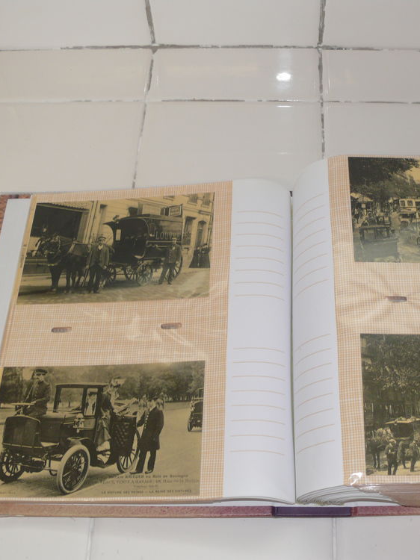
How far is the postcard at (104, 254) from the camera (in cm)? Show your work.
Edge pixels: (24, 251), (212, 245)
Physical span ≈ 13.8 cm
Apparent span = √((212 − 24)² + (251 − 245)²) = 188 px
Focal length ≈ 760 px
Distance from the camera = focal length × physical span / apparent span = 760 × 13.8 / 188 = 55.8 cm
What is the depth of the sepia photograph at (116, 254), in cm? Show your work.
Edge pixels: (25, 249), (211, 246)
Physical span ≈ 13.7 cm
Apparent span = √((211 − 25)² + (249 − 246)²) = 186 px
Distance from the camera = focal length × physical span / apparent span = 760 × 13.7 / 186 = 56.0 cm
